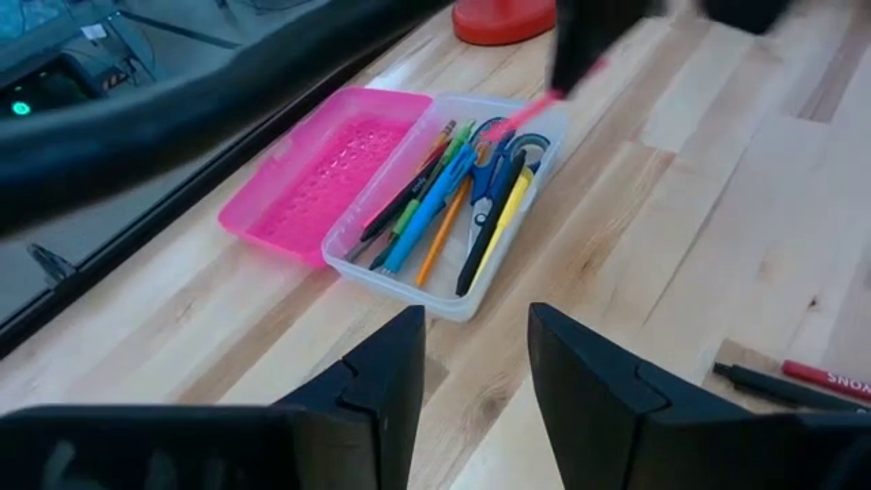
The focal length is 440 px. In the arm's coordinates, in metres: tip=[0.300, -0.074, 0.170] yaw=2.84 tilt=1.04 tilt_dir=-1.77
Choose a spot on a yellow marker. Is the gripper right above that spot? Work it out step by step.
Yellow marker: pixel (521, 185)
Spot straight below the gripper: (512, 484)
Offset right in the picture ≈ 0.032 m
Offset up in the picture ≈ 0.211 m
Picture right, in the arm's axes = (cos(yaw), sin(yaw)) = (cos(2.84), sin(2.84)) = (-0.955, 0.297)
Picture up, in the arm's axes = (-sin(yaw), cos(yaw)) = (-0.297, -0.955)
Move = offset right × picture right + offset up × picture up = 0.032 × (-0.955, 0.297) + 0.211 × (-0.297, -0.955) = (-0.093, -0.192) m
New position = tip + move = (0.300, -0.074) + (-0.093, -0.192) = (0.207, -0.266) m
Distance to move = √((-0.093)² + (-0.192)²) = 0.213 m
Lined up (within 0.02 m)? 0.213 ≥ 0.02, so no
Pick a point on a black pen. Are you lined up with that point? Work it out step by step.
Black pen: pixel (787, 394)
Spot straight below the gripper: (512, 484)
Offset right in the picture ≈ 0.155 m
Offset up in the picture ≈ 0.036 m
Picture right, in the arm's axes = (cos(yaw), sin(yaw)) = (cos(2.84), sin(2.84)) = (-0.955, 0.297)
Picture up, in the arm's axes = (-sin(yaw), cos(yaw)) = (-0.297, -0.955)
Move = offset right × picture right + offset up × picture up = 0.155 × (-0.955, 0.297) + 0.036 × (-0.297, -0.955) = (-0.159, 0.012) m
New position = tip + move = (0.300, -0.074) + (-0.159, 0.012) = (0.141, -0.062) m
Distance to move = √((-0.159)² + 0.012²) = 0.159 m
Lined up (within 0.02 m)? 0.159 ≥ 0.02, so no
